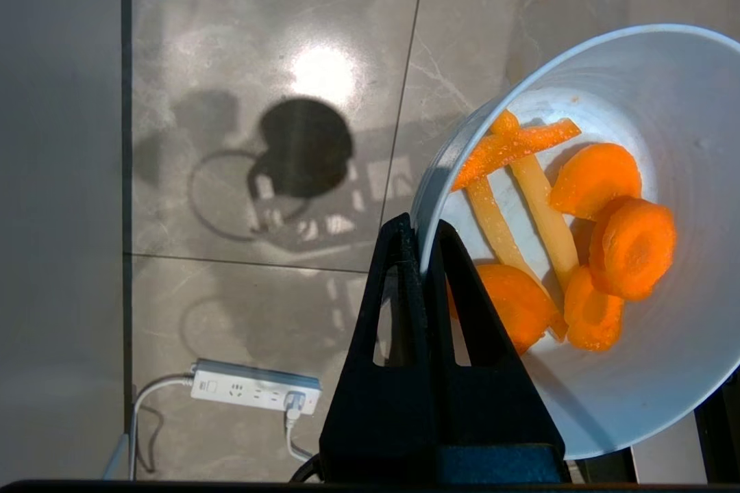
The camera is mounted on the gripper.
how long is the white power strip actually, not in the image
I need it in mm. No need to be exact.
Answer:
About 209 mm
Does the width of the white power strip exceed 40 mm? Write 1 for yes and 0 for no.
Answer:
1
